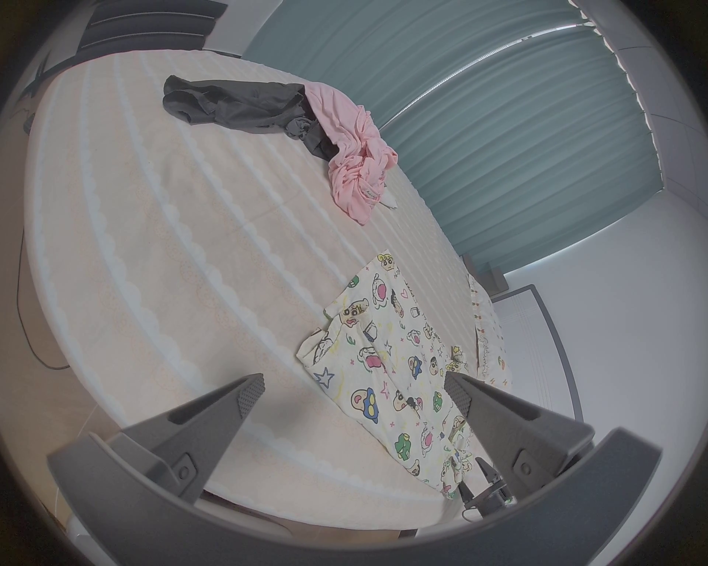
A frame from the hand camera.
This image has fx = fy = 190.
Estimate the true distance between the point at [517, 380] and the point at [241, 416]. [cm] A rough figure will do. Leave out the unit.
135
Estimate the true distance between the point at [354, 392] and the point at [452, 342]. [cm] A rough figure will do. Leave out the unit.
48
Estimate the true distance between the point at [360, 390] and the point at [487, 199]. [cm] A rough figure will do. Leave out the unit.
167
